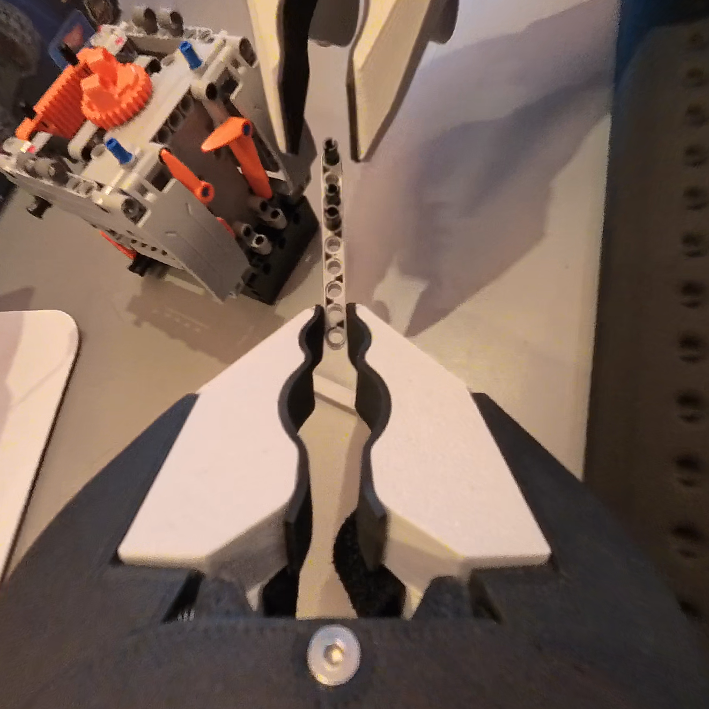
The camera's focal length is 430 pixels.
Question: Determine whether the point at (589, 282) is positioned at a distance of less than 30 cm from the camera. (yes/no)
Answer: yes

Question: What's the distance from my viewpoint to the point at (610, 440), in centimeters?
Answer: about 16.2 cm

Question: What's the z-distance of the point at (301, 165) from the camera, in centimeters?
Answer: about 20.8 cm

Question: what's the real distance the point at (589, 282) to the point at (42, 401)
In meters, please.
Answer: about 0.299 m

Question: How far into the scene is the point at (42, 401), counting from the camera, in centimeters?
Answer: about 24.6 cm

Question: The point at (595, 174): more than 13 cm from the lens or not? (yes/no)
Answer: yes

